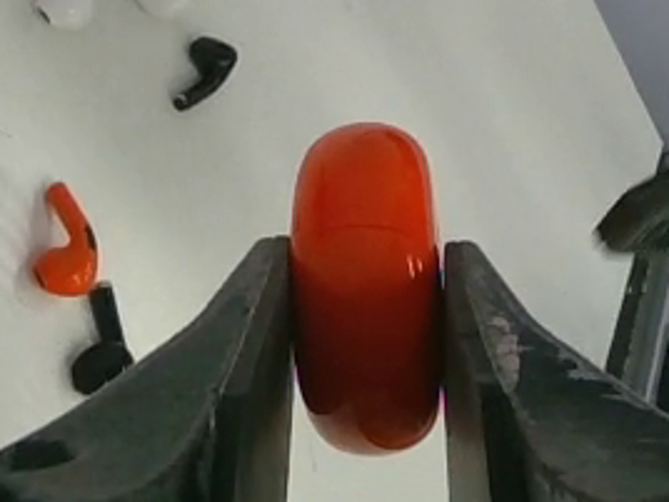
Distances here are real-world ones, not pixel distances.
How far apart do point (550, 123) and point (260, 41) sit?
0.26m

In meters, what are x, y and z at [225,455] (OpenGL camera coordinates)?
(-0.008, -0.016, -0.079)

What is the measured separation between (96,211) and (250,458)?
0.705 feet

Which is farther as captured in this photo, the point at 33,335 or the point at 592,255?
the point at 592,255

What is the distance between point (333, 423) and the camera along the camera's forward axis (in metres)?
0.14

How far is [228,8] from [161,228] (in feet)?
0.32

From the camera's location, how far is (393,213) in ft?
0.43

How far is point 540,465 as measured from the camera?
0.07 m

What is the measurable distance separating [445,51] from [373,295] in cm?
37.9

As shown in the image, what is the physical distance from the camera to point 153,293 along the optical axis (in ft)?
0.99

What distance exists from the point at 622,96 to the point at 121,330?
508 millimetres

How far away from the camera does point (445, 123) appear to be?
1.546ft

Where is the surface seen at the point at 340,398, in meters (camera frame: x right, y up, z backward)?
(0.001, -0.019, -0.134)

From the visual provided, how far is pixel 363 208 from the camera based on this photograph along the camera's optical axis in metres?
0.13

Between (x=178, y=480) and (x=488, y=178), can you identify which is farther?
(x=488, y=178)

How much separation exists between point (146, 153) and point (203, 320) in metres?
0.21

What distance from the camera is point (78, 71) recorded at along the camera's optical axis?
29.6 centimetres

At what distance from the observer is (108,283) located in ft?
0.93

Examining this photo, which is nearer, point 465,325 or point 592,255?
point 465,325

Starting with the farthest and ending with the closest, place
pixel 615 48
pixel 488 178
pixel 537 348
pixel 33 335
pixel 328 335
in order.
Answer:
pixel 615 48 > pixel 488 178 > pixel 33 335 > pixel 328 335 > pixel 537 348

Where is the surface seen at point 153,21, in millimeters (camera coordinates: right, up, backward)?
(-61, 78, -325)

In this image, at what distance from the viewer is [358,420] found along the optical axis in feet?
0.44

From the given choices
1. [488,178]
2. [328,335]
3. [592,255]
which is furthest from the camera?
[592,255]
